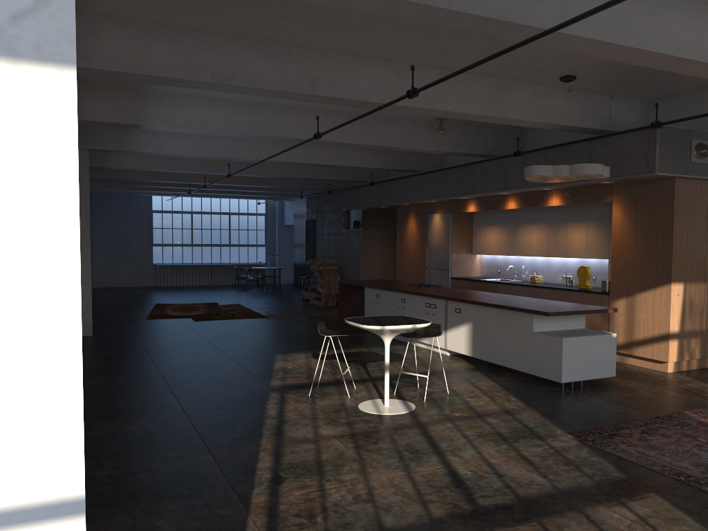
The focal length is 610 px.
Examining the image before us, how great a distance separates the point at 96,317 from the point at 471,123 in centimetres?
954

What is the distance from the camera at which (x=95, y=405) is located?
21.8ft

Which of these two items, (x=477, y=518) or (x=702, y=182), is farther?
(x=702, y=182)

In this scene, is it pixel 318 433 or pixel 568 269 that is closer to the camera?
pixel 318 433

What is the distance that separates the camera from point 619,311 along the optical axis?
30.3 feet

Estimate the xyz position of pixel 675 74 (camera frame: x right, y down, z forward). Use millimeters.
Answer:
(3789, -2623, 7849)

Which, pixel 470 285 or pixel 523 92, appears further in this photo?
pixel 470 285

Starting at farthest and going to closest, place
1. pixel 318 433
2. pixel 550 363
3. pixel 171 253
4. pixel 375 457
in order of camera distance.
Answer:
1. pixel 171 253
2. pixel 550 363
3. pixel 318 433
4. pixel 375 457

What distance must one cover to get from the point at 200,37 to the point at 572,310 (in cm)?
534

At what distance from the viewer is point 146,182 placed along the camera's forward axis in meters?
18.7

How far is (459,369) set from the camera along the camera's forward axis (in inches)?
341

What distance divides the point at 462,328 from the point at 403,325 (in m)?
3.20

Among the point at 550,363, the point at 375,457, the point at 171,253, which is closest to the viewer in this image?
the point at 375,457

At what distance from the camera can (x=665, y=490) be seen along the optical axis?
4.45 m

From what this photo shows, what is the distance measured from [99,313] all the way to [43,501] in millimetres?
15556

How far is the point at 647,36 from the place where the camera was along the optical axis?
5.30 metres

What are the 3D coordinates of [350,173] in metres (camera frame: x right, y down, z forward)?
(-0.81, -2.87, 16.64)

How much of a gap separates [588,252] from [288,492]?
25.3 feet

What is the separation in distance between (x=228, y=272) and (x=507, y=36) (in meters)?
21.6

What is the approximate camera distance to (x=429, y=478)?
15.2 feet

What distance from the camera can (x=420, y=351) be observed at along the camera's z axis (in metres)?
10.1

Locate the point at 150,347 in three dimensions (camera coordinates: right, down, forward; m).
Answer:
(-3.86, 1.15, 10.28)

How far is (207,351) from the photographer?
9.94 m
